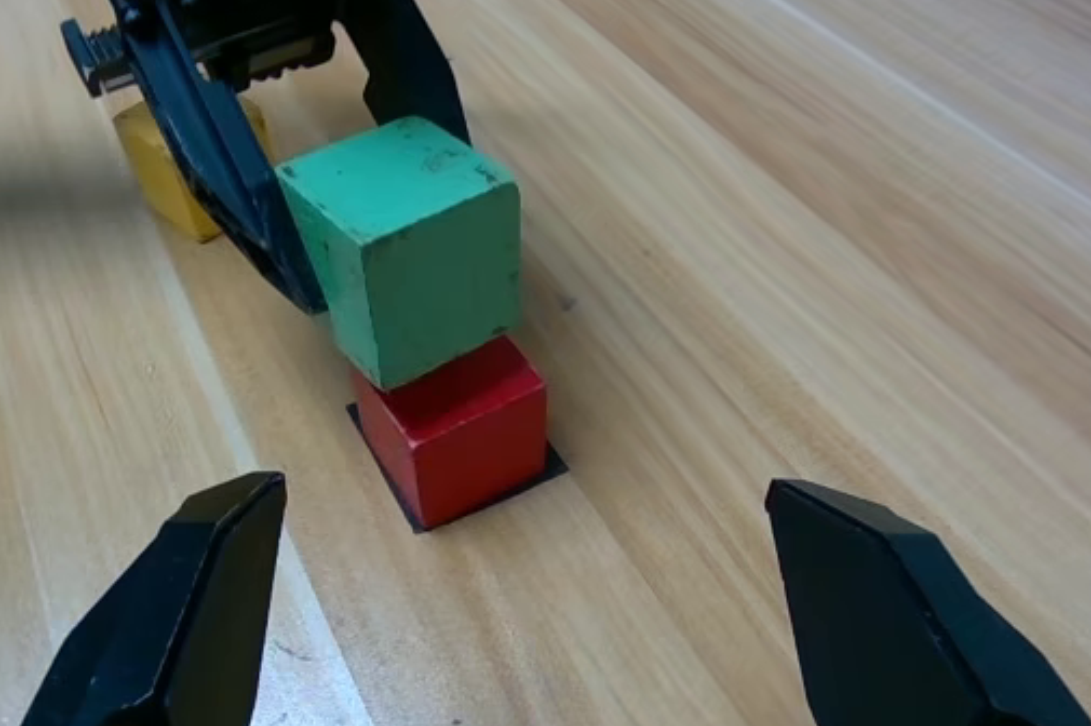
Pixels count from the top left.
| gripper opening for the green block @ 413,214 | 4.8 cm |
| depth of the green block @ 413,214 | 17.4 cm |
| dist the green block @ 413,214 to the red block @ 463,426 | 5.8 cm |
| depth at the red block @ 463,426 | 21.3 cm |
